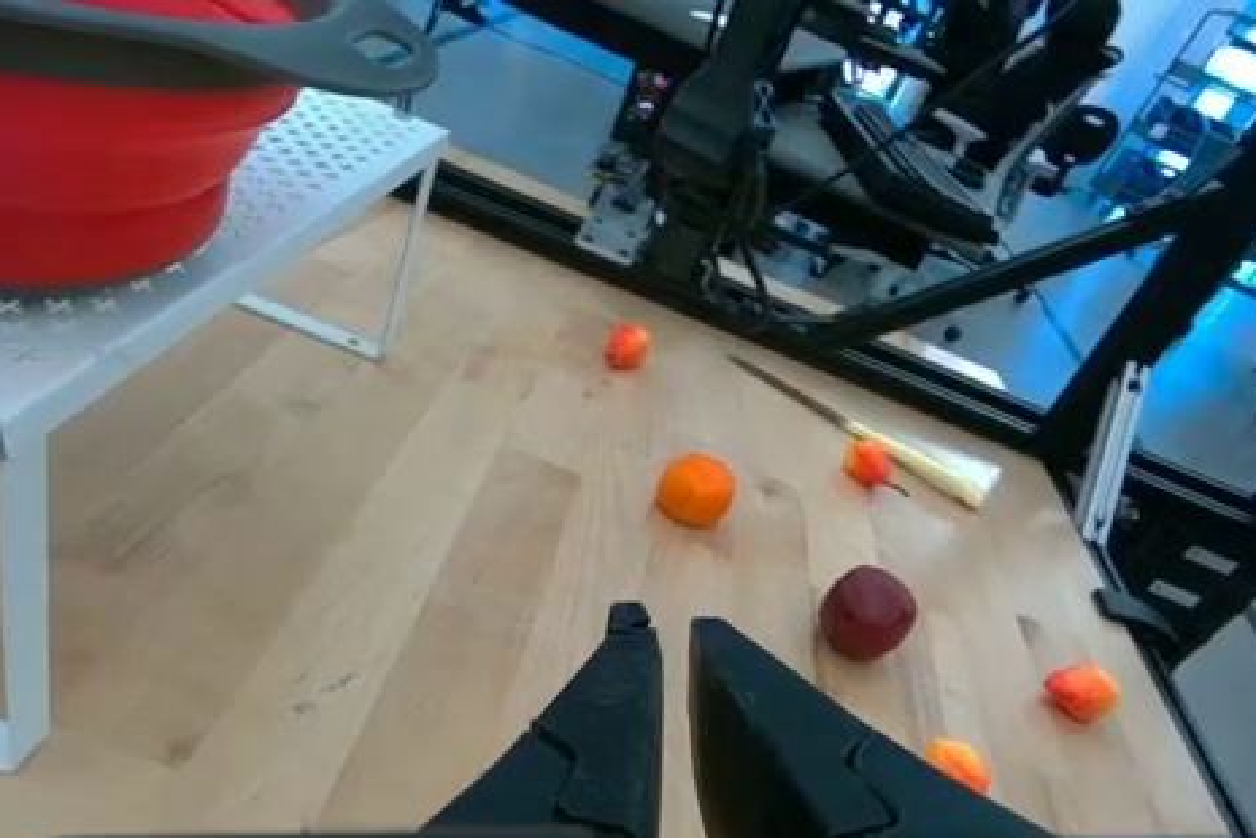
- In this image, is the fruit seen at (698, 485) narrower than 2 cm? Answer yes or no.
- no
